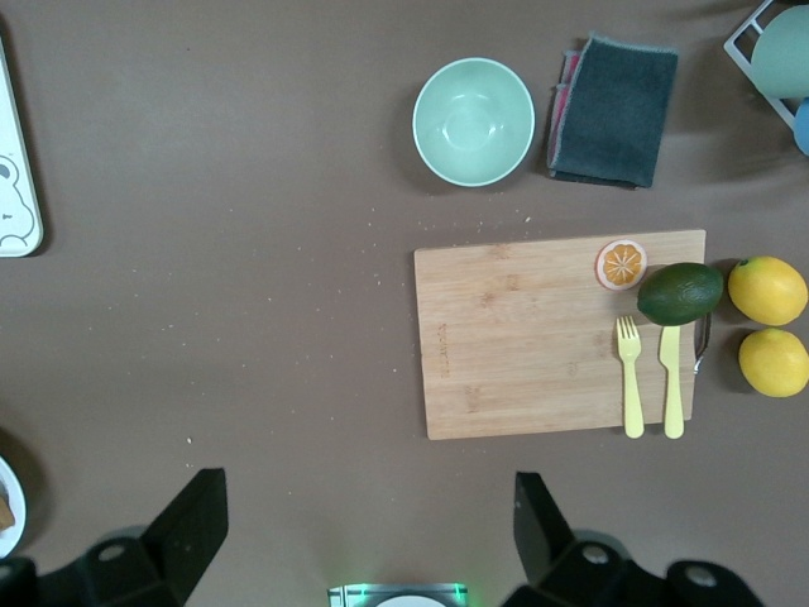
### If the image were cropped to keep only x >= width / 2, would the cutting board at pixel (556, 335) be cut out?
No

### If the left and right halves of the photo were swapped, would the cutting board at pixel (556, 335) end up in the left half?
Yes

